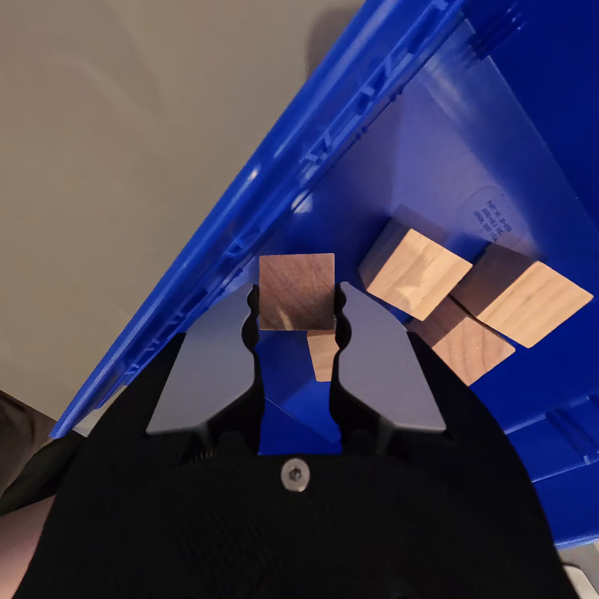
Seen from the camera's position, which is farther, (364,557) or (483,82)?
(483,82)

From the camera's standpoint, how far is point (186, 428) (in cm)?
6.2

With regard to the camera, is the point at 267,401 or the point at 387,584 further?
the point at 267,401

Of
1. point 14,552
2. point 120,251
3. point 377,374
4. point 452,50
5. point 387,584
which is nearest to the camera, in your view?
point 387,584

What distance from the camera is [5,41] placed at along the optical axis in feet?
0.455

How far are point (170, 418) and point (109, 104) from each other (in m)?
0.185

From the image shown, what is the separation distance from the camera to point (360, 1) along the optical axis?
0.119m

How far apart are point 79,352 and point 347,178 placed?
0.286m

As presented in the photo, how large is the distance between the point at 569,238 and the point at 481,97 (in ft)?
0.328

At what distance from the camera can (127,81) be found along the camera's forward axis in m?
0.142

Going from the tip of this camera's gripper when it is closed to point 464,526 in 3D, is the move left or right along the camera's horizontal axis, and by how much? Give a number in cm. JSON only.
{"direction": "right", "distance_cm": 3.0}

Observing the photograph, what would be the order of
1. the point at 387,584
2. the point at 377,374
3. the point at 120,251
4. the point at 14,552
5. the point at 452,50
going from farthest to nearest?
the point at 14,552, the point at 120,251, the point at 452,50, the point at 377,374, the point at 387,584

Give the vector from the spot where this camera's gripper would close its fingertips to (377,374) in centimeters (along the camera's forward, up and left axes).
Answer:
(-6.9, -2.9, -2.5)

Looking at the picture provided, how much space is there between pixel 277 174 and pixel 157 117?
0.129 metres

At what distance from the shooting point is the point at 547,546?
4.4 centimetres

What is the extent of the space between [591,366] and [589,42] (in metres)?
0.159

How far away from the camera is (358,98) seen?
0.255 ft

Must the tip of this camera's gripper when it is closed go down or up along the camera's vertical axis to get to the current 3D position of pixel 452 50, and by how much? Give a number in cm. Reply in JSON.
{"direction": "up", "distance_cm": 11.4}

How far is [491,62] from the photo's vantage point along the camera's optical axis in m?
0.122

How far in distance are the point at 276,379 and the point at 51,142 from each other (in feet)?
0.757

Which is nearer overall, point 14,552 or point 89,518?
point 89,518

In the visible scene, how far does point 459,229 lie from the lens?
0.514ft

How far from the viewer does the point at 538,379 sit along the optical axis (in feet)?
0.534

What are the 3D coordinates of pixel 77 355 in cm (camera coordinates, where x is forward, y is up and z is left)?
(24.4, -5.4, 21.6)

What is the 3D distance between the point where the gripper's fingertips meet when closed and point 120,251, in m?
0.144

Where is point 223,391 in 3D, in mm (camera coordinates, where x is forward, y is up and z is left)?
(72, -26, 22)

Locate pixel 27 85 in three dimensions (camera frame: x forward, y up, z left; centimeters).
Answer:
(14.7, 12.5, 15.9)
